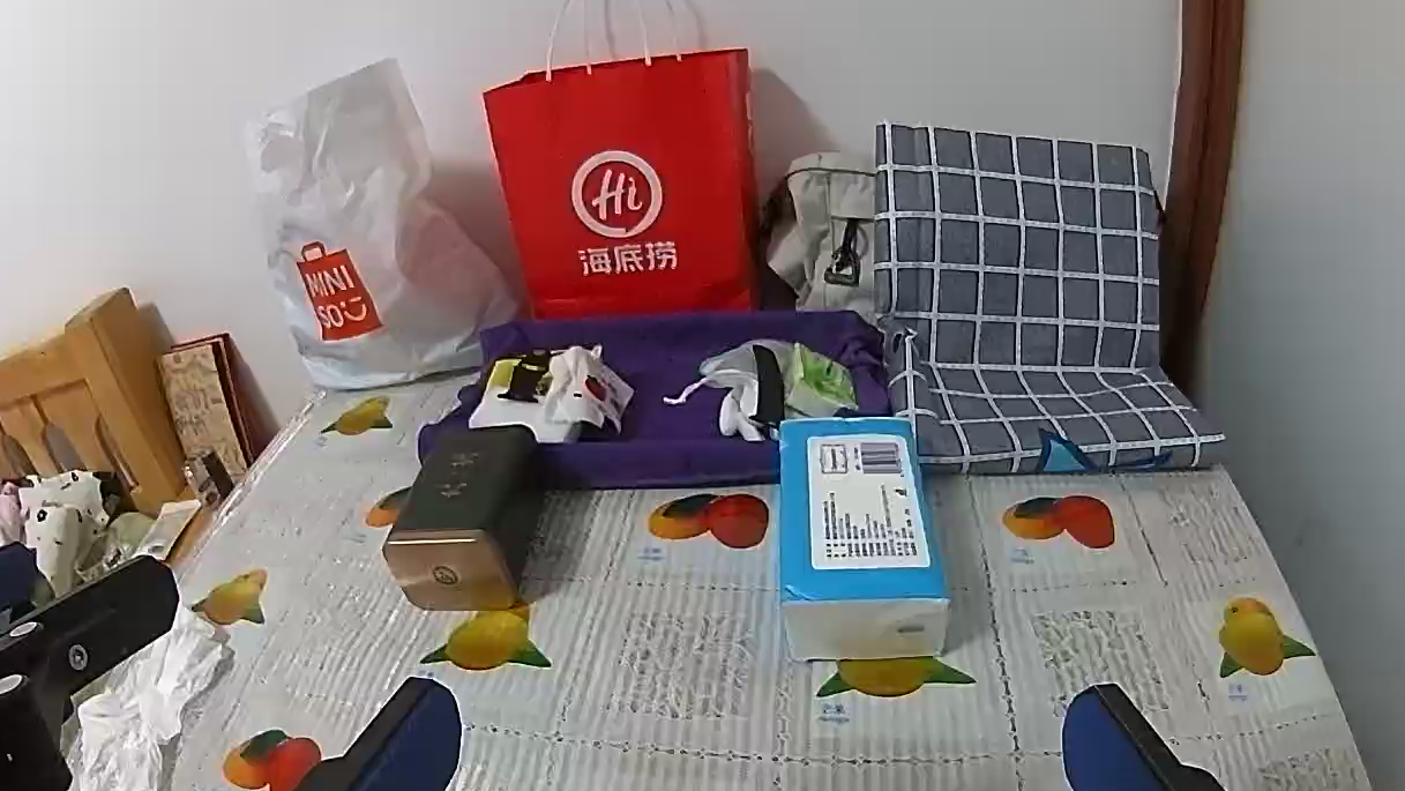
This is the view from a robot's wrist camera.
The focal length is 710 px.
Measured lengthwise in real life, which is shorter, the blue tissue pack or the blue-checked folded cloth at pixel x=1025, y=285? The blue tissue pack
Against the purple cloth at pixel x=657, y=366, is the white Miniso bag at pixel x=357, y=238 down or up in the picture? Up
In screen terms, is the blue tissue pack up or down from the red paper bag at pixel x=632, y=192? Down
